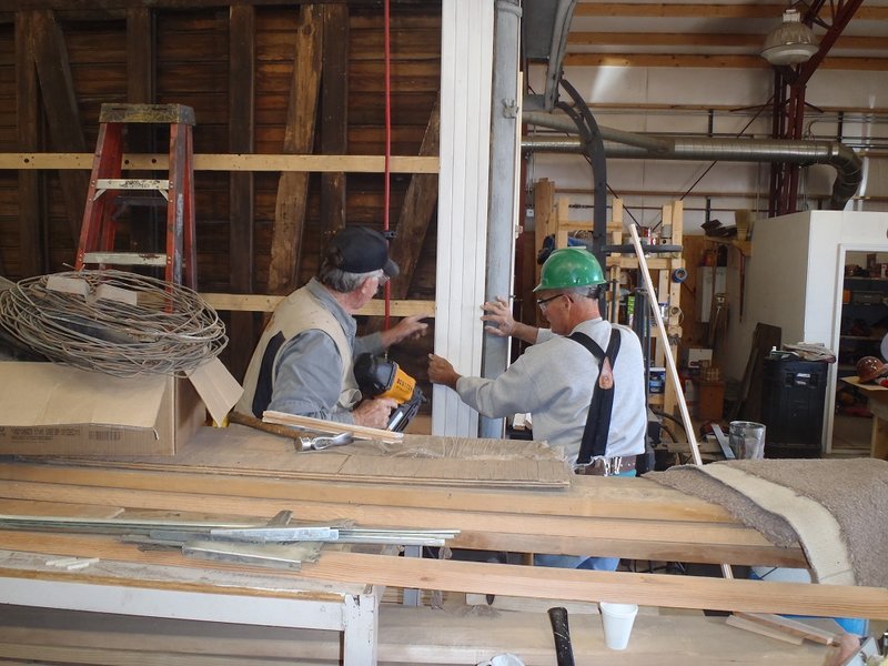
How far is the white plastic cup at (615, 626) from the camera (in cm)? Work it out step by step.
Edge pixels: (618, 603), (618, 650)
True size: about 9.4 cm
Apparent size = 650 - 603 = 47 px
Focal length: about 670 px
Depth = focal length * true size / apparent size = 670 * 9.4 / 47 = 134.0 cm
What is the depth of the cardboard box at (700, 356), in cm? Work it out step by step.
Edge pixels: (686, 357), (712, 357)
True size: about 37.2 cm
Apparent size = 712 - 686 = 26 px
Depth = focal length * true size / apparent size = 670 * 37.2 / 26 = 958.6 cm
